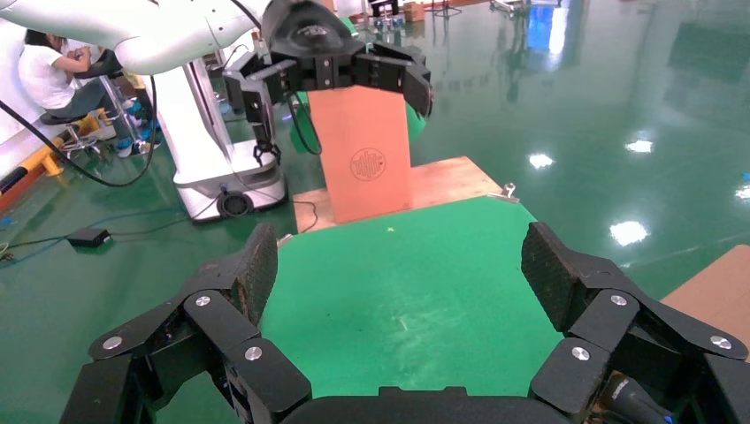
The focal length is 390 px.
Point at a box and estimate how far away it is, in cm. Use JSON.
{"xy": [357, 114], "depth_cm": 156.4}
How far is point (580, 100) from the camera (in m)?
2.466
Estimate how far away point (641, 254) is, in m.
1.380
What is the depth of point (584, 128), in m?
2.163
